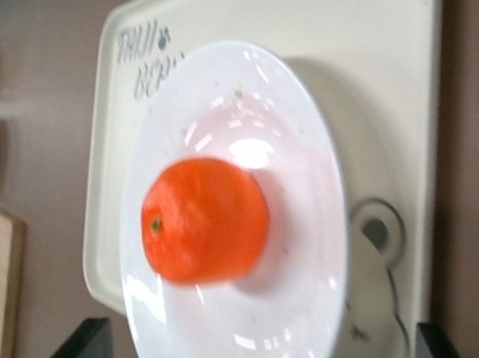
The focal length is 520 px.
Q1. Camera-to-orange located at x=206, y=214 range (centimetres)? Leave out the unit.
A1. 26.3

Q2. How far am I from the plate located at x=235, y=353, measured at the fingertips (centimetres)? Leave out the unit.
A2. 14.8

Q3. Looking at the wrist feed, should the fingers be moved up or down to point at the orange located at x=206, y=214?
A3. up

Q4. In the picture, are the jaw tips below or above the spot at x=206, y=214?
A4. below

